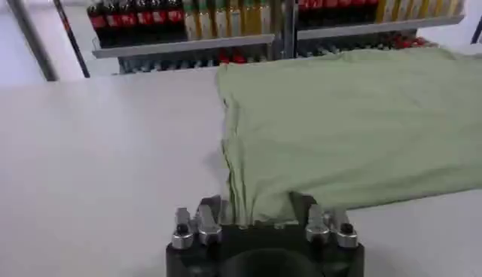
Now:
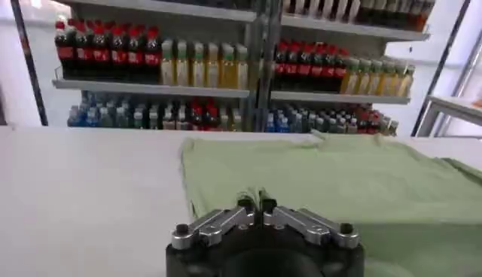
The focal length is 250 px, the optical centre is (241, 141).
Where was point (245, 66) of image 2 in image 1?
[268, 8]
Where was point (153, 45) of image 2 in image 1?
[174, 1]
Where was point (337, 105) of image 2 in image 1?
[373, 39]
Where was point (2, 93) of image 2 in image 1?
[57, 74]
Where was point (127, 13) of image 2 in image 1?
out of view
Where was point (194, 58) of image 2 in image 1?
[215, 8]
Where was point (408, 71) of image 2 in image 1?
out of view
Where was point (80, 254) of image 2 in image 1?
[131, 152]
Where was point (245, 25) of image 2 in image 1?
out of view
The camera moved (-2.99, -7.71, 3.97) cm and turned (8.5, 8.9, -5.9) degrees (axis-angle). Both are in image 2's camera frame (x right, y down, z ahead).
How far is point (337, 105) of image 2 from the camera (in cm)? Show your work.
Match in image 1: (373, 39)
Lens distortion: small
With the camera's turn undone = (373, 39) rotated by (-8.5, -8.9, 5.9) degrees = (329, 96)
Shift in y = 96 - 105 = -9 px, too small to triangulate
Estimated depth ~ 165.9 cm
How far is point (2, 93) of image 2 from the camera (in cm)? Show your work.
Match in image 1: (57, 74)
Lens distortion: small
With the camera's turn undone = (57, 74) rotated by (-8.5, -8.9, 5.9) degrees = (5, 84)
Shift in y = 84 - 93 = -9 px, too small to triangulate
Estimated depth ~ 162.1 cm
